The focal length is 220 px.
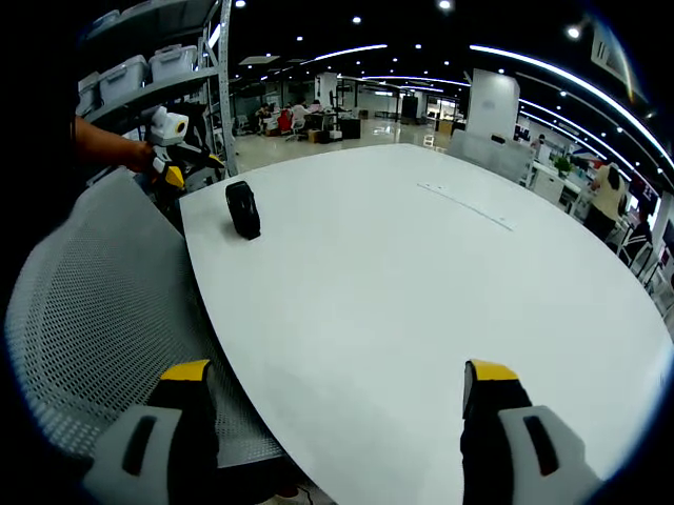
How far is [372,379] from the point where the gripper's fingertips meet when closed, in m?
0.09

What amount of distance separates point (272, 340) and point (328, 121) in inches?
199.35

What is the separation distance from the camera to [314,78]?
495.4cm

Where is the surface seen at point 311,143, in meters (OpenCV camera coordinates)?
(-0.630, -2.446, 4.213)

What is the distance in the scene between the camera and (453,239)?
0.38 meters

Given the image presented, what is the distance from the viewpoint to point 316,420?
0.16 metres

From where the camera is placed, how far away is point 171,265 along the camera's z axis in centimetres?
29.0

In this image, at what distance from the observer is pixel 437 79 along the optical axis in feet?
13.82

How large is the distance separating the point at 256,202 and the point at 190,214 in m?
0.18

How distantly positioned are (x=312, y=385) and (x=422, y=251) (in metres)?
0.26

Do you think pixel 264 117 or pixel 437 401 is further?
pixel 264 117

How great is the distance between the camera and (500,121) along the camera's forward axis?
10.732 ft

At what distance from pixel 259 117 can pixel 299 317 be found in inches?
262.68

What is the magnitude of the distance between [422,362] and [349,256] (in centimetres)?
18.7

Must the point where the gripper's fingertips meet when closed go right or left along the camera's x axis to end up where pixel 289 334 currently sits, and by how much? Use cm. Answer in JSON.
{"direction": "left", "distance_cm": 6.1}

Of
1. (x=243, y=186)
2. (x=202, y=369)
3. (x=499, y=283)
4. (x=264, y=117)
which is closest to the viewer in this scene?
(x=202, y=369)

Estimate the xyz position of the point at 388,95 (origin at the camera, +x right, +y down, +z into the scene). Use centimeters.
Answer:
(138.3, -485.3, 515.2)

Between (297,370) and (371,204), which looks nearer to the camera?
(297,370)

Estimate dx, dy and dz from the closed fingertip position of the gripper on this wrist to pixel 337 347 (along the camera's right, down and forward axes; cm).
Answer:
(-0.8, 3.0, 9.4)

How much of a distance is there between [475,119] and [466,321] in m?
5.60

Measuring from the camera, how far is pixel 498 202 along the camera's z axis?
21.23 inches

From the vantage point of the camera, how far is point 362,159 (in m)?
0.77

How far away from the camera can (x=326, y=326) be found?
0.24 m

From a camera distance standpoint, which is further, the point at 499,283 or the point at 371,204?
the point at 371,204

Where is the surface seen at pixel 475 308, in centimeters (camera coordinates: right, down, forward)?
(18.0, 6.6, 25.4)

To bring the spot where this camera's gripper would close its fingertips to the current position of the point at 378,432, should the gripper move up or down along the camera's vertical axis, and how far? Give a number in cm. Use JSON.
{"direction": "down", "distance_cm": 9.0}

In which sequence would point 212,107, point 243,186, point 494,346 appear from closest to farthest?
point 494,346
point 243,186
point 212,107
